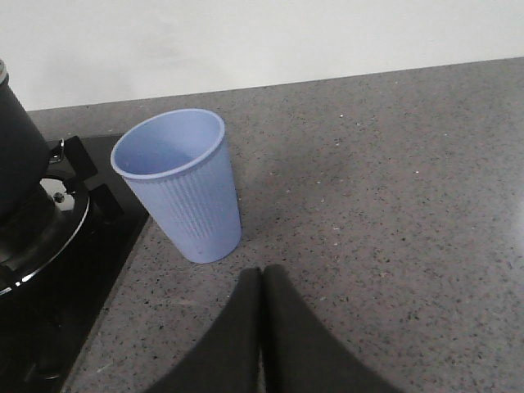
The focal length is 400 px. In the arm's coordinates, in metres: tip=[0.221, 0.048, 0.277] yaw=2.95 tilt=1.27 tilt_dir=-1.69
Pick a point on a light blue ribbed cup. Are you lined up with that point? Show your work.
Light blue ribbed cup: at (172, 159)
Going straight down, the gripper lands: below the image
Offset right in the image ≈ -0.091 m
Offset up in the image ≈ 0.200 m
Image right, in the arm's axes = (cos(yaw), sin(yaw)) = (cos(2.95), sin(2.95)) = (-0.982, 0.190)
Image up, in the arm's axes = (-sin(yaw), cos(yaw)) = (-0.190, -0.982)
Move = offset right × image right + offset up × image up = -0.091 × (-0.982, 0.190) + 0.200 × (-0.190, -0.982) = (0.051, -0.214) m
Goal = tip + move = (0.221, 0.048) + (0.051, -0.214) = (0.272, -0.166) m
Distance to move = √(0.051² + (-0.214)²) = 0.220 m
Lined up (within 0.02 m)? 0.220 ≥ 0.02, so no
